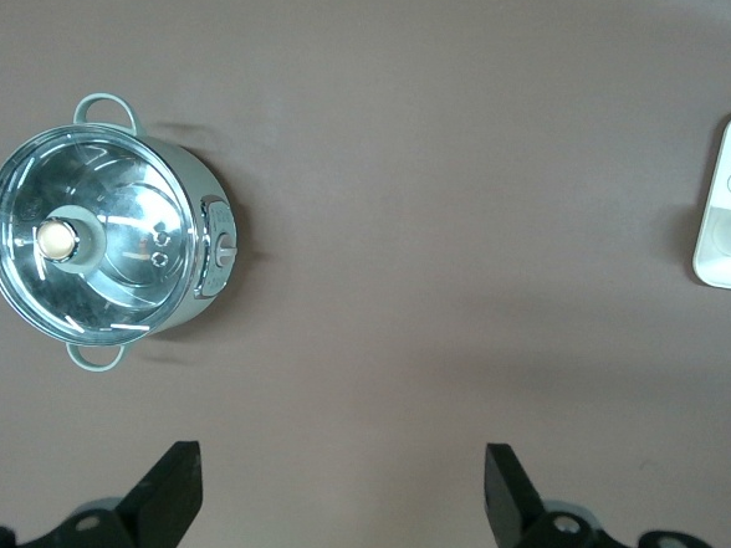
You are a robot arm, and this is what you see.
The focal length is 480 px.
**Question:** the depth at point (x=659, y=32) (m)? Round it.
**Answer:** It's about 0.59m away.

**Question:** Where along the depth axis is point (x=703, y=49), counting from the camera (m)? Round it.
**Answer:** 0.58m, roughly.

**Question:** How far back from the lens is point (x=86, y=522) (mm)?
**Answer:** Its depth is about 104mm.

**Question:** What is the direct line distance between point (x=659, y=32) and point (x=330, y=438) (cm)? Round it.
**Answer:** They're about 67cm apart.

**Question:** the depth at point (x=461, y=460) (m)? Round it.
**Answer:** I'd estimate 0.66m.

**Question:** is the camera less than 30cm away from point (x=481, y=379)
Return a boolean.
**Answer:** false

